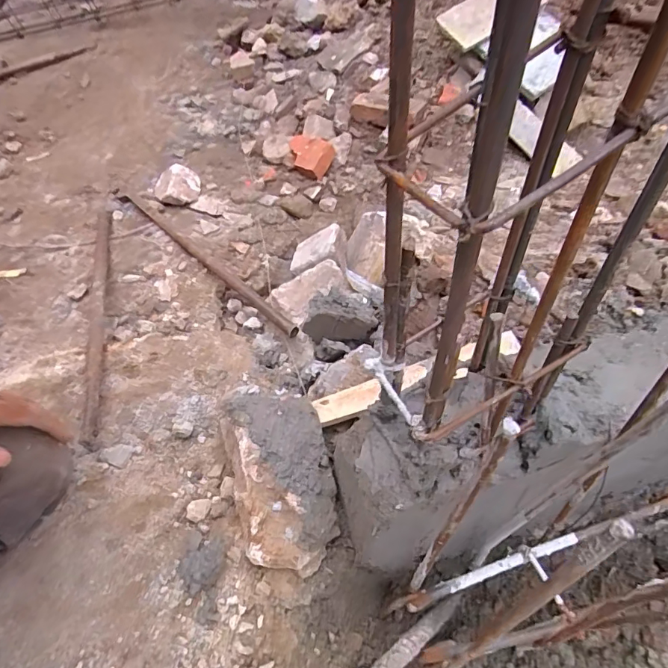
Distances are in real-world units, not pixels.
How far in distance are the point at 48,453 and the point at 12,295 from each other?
0.491m

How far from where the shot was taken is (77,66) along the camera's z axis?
158.7 centimetres

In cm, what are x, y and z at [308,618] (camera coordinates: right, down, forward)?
(-2.9, 32.8, 54.0)

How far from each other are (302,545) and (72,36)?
6.475 feet

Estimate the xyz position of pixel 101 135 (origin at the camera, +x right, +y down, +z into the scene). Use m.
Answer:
(-0.628, -0.535, 1.263)

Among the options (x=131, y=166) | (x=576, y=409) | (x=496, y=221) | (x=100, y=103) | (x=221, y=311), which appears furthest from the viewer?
(x=100, y=103)

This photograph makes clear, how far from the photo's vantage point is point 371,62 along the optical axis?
48.40 inches

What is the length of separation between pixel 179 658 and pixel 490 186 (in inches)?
20.17

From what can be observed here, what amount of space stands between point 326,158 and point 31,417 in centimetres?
80.8

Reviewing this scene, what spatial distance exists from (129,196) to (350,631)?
94.5 cm

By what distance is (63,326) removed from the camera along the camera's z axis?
0.822 metres

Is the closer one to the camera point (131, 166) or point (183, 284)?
point (183, 284)

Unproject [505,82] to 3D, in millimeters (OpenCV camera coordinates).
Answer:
(60, -88, 164)

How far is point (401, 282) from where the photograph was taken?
319 millimetres

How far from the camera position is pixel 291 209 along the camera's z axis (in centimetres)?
103.6

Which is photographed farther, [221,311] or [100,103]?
[100,103]

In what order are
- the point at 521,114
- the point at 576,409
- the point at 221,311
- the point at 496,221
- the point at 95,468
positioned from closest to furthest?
the point at 496,221 < the point at 576,409 < the point at 95,468 < the point at 221,311 < the point at 521,114

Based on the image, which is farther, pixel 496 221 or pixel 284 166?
pixel 284 166

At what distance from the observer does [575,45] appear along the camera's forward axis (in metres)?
0.244

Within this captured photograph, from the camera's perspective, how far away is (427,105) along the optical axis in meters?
1.088

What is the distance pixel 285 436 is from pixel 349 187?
0.685 m

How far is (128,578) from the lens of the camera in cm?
50.8

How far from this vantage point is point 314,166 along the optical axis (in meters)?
1.078
